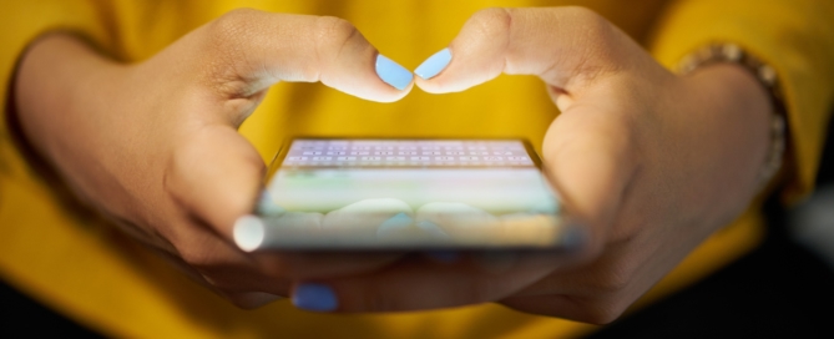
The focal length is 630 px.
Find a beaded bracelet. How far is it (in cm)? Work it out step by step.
Pixel: (764, 80)
Edges: (717, 44), (783, 157)
Size in the image = sqrt((783 - 717)**2 + (157 - 44)**2) = 131 px
Actual size ~ 4.5 cm
Distance from the camera = focal length * actual size / size in the image = 630 * 4.5 / 131 = 21.6 cm
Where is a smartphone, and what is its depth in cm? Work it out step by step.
Pixel: (404, 197)
Edges: (237, 222), (556, 195)
Size in the image = sqrt((556 - 237)**2 + (222 - 195)**2) = 320 px
Actual size ~ 7.0 cm
Distance from the camera = focal length * actual size / size in the image = 630 * 7.0 / 320 = 13.8 cm
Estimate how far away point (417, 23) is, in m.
0.20
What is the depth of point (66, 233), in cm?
22.5
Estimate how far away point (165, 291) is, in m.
0.22
